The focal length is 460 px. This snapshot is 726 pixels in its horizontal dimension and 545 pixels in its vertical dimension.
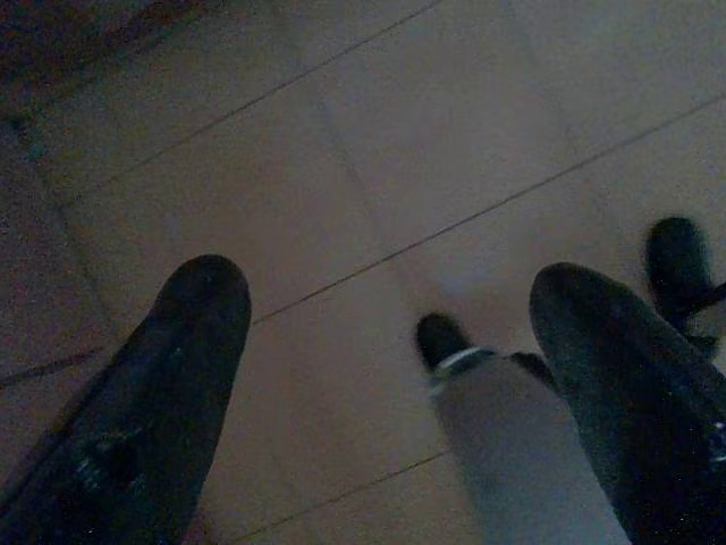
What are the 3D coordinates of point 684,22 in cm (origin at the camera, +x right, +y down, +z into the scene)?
(42.1, -33.0, 60.6)

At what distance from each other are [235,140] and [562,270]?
0.640 m

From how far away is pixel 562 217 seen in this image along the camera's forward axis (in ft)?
2.062

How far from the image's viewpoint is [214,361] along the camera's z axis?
0.082m

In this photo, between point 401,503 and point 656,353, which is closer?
point 656,353

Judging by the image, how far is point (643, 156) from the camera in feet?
2.019

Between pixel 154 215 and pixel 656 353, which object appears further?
pixel 154 215

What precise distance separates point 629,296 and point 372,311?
1.892 ft

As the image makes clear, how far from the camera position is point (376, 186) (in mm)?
646

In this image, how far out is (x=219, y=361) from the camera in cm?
8.4

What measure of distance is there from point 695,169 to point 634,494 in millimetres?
692

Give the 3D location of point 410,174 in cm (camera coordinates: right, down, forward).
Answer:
(6.1, -13.5, 64.1)

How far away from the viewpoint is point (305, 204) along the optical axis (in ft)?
2.156

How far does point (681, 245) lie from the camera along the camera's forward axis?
2.022ft

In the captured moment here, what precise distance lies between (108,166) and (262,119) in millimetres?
245

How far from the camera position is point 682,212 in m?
0.614

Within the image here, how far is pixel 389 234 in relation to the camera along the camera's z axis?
0.646 metres

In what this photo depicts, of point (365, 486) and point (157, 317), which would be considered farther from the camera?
point (365, 486)

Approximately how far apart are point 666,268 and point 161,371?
70.8 cm

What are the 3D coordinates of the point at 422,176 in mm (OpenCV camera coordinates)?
(78, -132, 639)

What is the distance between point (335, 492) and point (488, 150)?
0.537 meters
